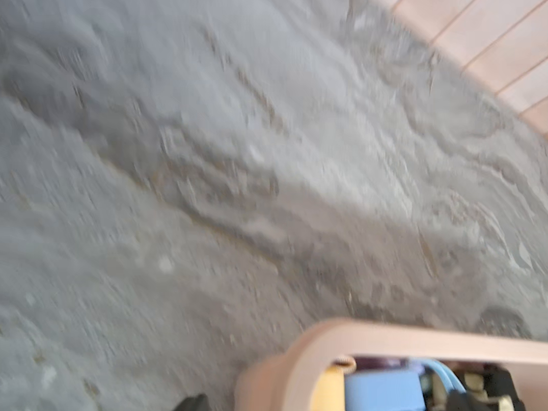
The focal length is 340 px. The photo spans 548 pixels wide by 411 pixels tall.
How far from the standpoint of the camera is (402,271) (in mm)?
329

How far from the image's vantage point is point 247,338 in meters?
0.262

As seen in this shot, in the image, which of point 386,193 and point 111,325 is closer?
point 111,325

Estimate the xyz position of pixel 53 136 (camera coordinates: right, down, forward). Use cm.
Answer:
(-14.1, -4.2, 25.3)

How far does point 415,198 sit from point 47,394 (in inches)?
13.26

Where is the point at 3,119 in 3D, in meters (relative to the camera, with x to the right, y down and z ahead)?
(-0.166, -0.050, 0.246)

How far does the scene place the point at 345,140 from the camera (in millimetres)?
343

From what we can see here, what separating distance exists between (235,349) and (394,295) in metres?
0.158

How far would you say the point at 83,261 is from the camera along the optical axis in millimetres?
240

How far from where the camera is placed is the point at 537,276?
0.412m

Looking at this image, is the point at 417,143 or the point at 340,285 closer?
the point at 340,285

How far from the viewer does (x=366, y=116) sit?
1.188 feet

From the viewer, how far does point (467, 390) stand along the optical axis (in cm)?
23.2

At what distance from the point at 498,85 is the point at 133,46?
0.513 m

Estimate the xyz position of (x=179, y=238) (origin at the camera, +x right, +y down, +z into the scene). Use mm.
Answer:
(-66, 23, 264)

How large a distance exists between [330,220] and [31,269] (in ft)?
0.703

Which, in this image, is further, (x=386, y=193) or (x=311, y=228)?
(x=386, y=193)

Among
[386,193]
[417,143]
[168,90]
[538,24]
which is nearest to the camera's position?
[168,90]

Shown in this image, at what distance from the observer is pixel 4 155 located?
24.1cm

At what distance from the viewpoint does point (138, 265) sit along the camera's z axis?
9.84 inches

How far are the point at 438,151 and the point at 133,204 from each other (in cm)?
33.2

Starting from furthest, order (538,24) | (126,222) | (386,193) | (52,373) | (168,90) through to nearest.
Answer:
1. (538,24)
2. (386,193)
3. (168,90)
4. (126,222)
5. (52,373)

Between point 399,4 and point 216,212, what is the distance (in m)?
0.383
